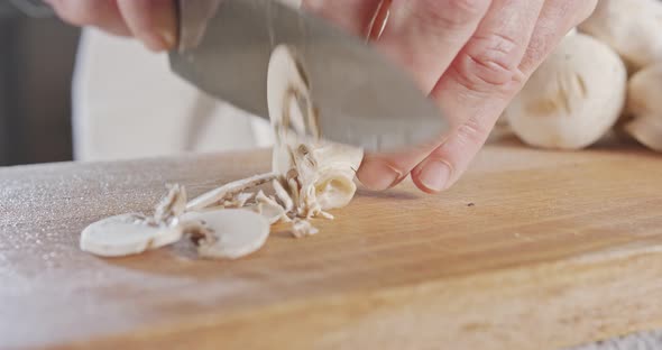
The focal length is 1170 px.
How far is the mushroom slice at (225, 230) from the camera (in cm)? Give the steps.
Opposite edges: (183, 230), (270, 230)
Actual span ≈ 3.1 cm
Span in the image = 270 − 183 = 87 px
Depth = focal length × actual span ÷ span in the image = 1170 × 3.1 ÷ 87 = 41.7 cm
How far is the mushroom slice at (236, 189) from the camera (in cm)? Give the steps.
Opposite edges: (185, 209), (272, 172)
Actual span ≈ 3.8 cm
Span in the image = √((272 − 185)² + (209 − 172)²) = 95 px
Depth = focal length × actual span ÷ span in the image = 1170 × 3.8 ÷ 95 = 46.8 cm
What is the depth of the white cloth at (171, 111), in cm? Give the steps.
Opposite edges: (72, 124), (268, 124)
Actual span ≈ 15.4 cm
Span in the image = 268 − 72 = 196 px
Depth = focal length × actual span ÷ span in the image = 1170 × 15.4 ÷ 196 = 91.9 cm
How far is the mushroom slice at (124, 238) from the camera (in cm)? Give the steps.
Opposite edges: (78, 243), (179, 225)
Actual span ≈ 3.6 cm
Span in the image = √((179 − 78)² + (243 − 225)²) = 103 px
Depth = focal length × actual span ÷ span in the image = 1170 × 3.6 ÷ 103 = 40.9 cm
